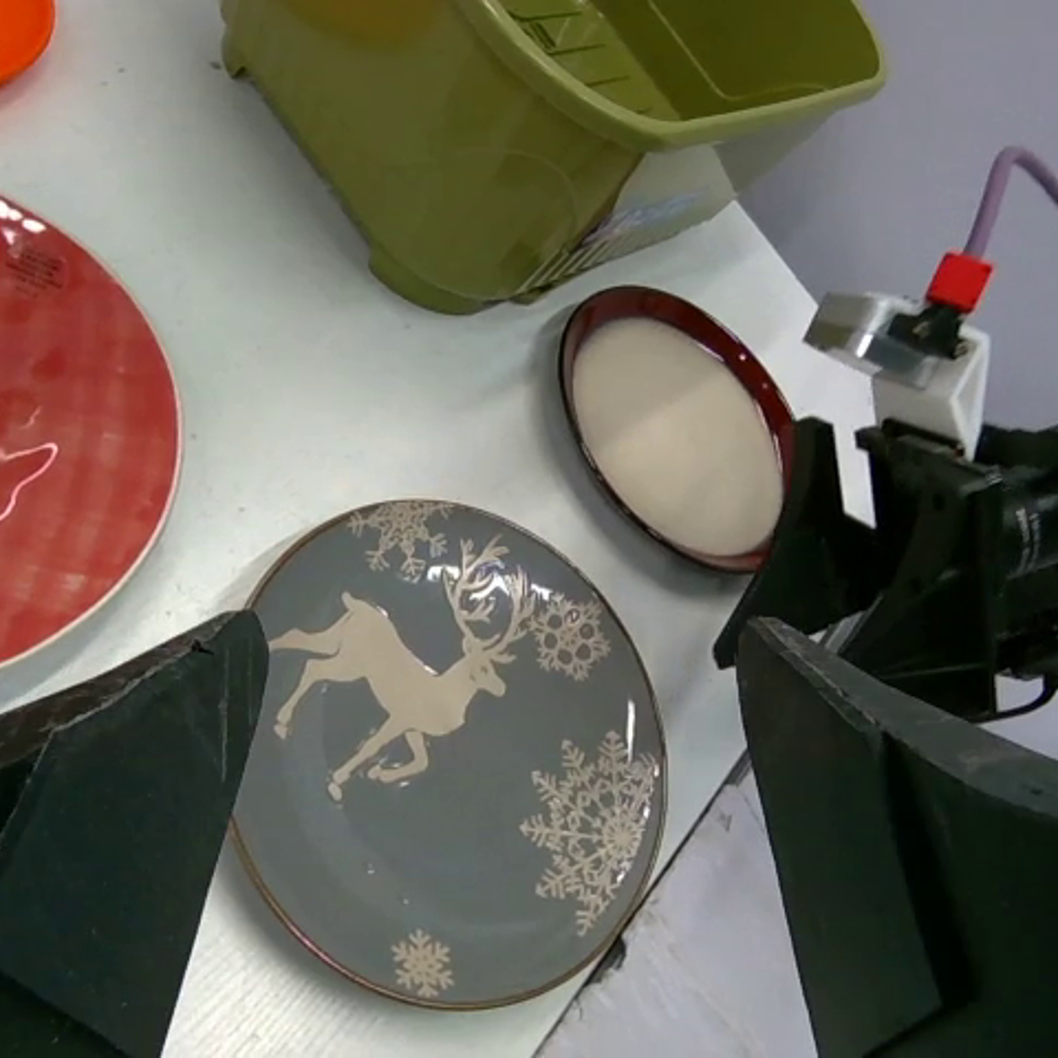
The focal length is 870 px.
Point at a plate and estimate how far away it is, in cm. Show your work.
Position in the image: (452, 803)
Endpoints: (433, 1006), (474, 509)
Span in pixels = sqrt((474 - 433)**2 + (1006 - 509)**2) = 499 px
Physical span ~ 21.3 cm
Depth = focal length * physical span / span in pixels = 870 * 21.3 / 499 = 37.1 cm
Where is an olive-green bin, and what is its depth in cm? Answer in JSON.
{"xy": [508, 144], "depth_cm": 36.6}
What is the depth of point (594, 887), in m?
0.375
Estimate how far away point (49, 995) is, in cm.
8.7
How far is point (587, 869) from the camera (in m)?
0.378
